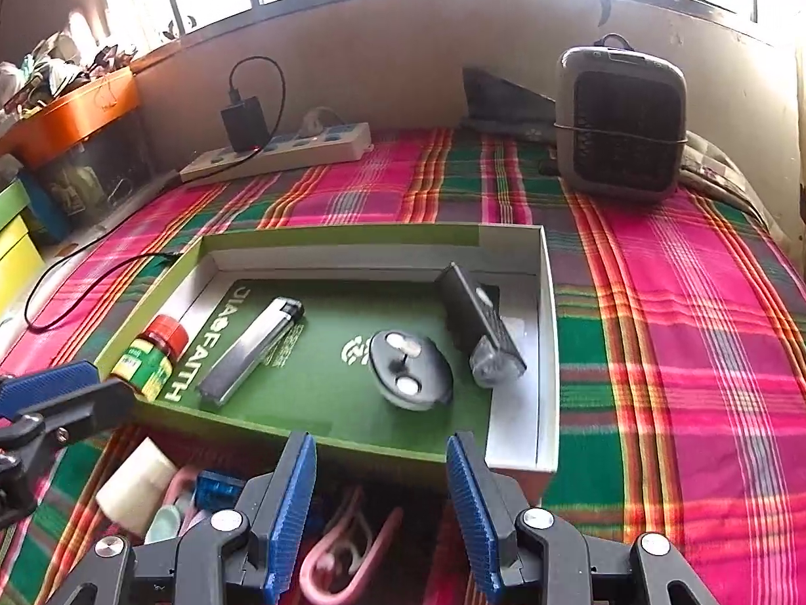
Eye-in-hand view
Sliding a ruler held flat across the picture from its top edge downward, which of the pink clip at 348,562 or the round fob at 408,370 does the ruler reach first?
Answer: The round fob
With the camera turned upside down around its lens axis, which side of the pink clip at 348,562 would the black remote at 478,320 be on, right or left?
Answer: Left
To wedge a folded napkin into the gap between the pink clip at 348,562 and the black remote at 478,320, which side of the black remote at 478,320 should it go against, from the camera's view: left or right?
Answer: Left
